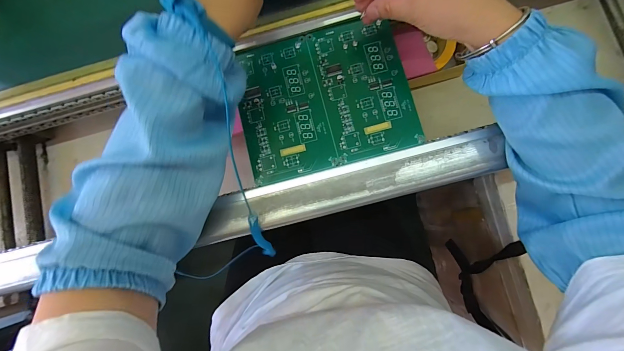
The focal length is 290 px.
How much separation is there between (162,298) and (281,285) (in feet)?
0.627

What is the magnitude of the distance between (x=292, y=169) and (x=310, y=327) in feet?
0.554

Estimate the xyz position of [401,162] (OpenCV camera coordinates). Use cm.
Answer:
(10.0, -1.5, 32.5)

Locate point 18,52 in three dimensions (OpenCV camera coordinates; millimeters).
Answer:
(-426, -179, 421)

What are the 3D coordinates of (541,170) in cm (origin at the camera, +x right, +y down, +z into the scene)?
(22.4, -0.5, 28.4)

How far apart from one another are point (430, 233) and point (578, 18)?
696mm

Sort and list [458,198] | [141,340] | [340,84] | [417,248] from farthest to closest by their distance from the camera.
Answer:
[417,248]
[458,198]
[340,84]
[141,340]

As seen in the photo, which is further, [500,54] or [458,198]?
[458,198]

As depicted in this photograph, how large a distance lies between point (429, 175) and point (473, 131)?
80mm

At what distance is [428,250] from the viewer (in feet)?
3.422

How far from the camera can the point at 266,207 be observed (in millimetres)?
328

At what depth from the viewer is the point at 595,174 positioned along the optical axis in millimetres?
258

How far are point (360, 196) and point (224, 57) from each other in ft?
0.637

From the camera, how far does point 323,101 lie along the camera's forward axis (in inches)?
13.89

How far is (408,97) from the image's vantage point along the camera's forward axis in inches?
13.63

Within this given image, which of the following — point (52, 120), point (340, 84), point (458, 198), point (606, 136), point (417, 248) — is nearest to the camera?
point (606, 136)

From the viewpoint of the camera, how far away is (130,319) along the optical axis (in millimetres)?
220

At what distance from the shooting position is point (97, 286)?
0.225 metres

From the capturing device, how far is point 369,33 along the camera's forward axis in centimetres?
36.4

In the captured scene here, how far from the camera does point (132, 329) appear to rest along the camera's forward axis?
8.57 inches

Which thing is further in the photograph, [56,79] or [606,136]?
[56,79]

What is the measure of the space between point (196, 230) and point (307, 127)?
17.1 centimetres

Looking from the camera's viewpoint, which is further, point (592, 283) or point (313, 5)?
point (313, 5)
